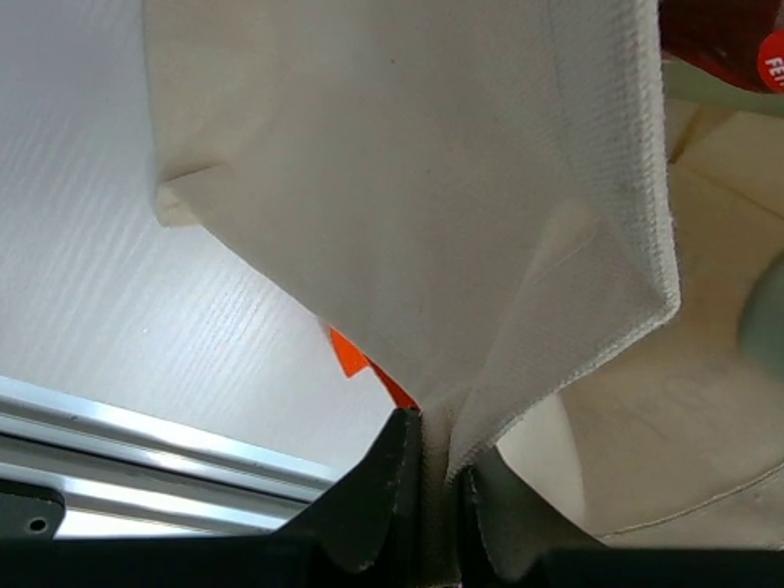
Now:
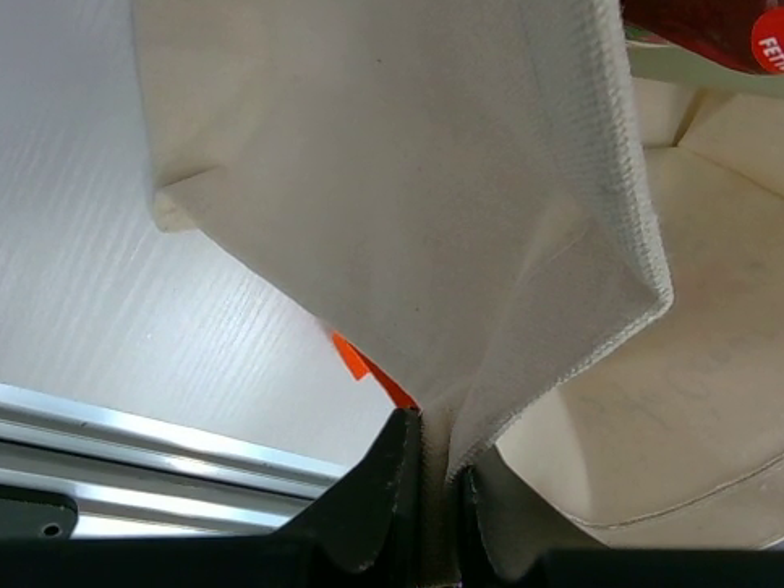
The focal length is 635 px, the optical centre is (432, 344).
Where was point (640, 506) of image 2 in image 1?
[634, 514]
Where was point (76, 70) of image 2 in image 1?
[84, 61]
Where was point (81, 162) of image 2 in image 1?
[85, 154]
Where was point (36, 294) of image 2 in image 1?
[33, 284]
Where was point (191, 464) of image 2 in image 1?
[182, 461]
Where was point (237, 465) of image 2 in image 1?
[227, 464]
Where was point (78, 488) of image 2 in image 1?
[66, 483]
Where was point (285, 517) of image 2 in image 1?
[277, 517]
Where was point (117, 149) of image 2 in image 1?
[121, 142]
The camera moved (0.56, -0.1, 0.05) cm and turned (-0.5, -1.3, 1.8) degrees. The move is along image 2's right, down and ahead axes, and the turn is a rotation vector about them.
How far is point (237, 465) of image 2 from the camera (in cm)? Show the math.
Match in image 1: (227, 464)
Lens distortion: small
With the camera's turn undone = (227, 464) rotated by (0.5, 1.3, -1.8) degrees = (247, 464)
Disparity in x = 247 - 237 = 10 px
Pixels from centre = 247 - 432 = -185 px
Depth = (focal length * move right - pixels from centre * move ahead) / disparity = (635 * 0.56 - (-185) * 0.05) / 10 = (355.6 - (-9.25)) / 10 = 364.85 / 10 = 36.5 cm
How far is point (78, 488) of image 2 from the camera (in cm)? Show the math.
Match in image 1: (66, 483)
Lens distortion: small
With the camera's turn undone = (66, 483) rotated by (0.5, 1.3, -1.8) degrees = (90, 487)
Disparity in x = 90 - 78 = 12 px
Pixels from centre = 90 - 432 = -342 px
Depth = (focal length * move right - pixels from centre * move ahead) / disparity = (635 * 0.56 - (-342) * 0.05) / 12 = (355.6 - (-17.1)) / 12 = 372.7 / 12 = 31.1 cm
